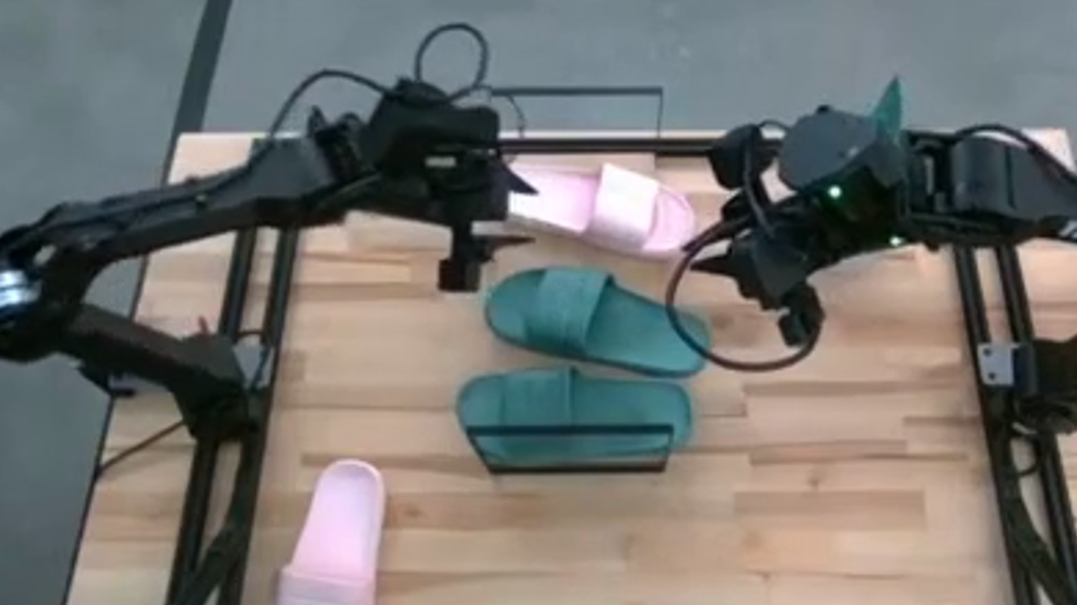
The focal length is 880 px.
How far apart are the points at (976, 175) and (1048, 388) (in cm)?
38.0
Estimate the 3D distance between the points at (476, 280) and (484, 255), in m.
0.03
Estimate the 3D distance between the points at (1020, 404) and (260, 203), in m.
0.77
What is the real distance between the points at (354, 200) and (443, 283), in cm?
14.3
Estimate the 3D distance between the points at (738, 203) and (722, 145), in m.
0.05
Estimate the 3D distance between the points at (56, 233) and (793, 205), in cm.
56.9
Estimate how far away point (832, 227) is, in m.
0.68
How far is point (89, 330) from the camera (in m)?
0.75
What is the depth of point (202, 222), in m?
0.71
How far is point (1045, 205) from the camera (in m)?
0.61
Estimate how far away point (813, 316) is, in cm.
74.0
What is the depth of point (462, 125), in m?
0.89
